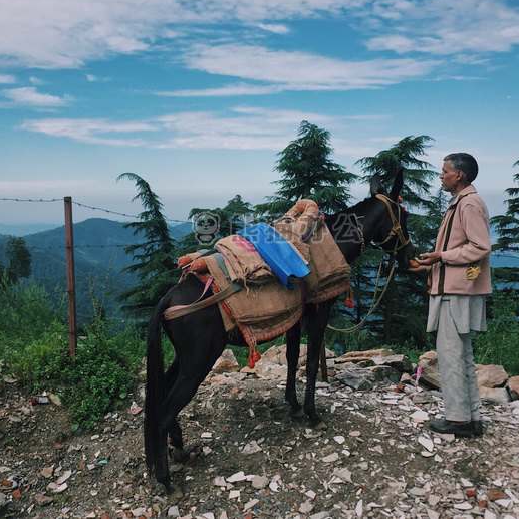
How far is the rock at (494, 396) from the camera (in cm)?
514.1
